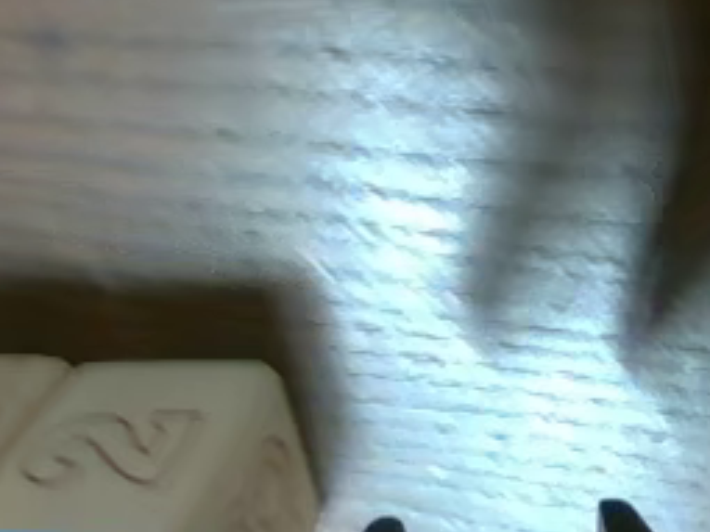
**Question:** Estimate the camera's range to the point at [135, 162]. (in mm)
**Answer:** 110 millimetres

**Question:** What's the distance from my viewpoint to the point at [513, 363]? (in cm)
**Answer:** 11 centimetres

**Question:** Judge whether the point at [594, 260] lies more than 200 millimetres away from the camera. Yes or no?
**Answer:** No

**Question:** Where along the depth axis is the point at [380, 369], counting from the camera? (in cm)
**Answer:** 12 centimetres

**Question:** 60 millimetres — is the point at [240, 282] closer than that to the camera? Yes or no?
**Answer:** No

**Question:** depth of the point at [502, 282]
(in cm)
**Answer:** 10 centimetres

